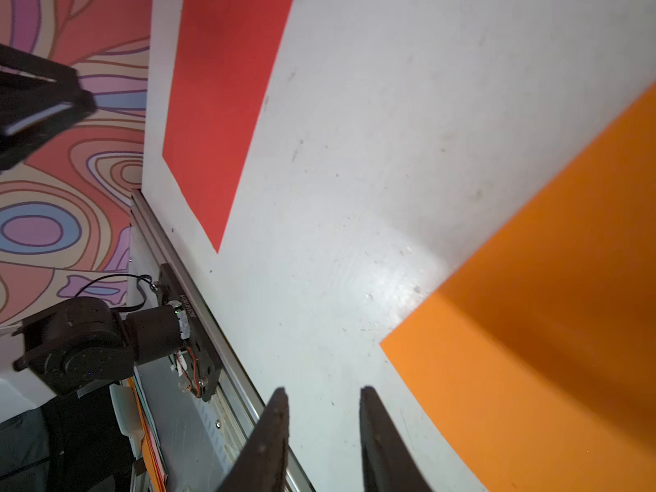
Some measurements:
### How much left-right adjustment before the fingers are lined up with the red paper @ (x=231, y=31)? Round it.
Left 10 centimeters

### From the fingertips, how far forward (along the gripper axis) is the red paper? Round it.
About 25 centimeters

### In the wrist camera's image, what's the vertical gap between the red paper and the gripper's pointing direction? Round it.
Up 14 centimeters

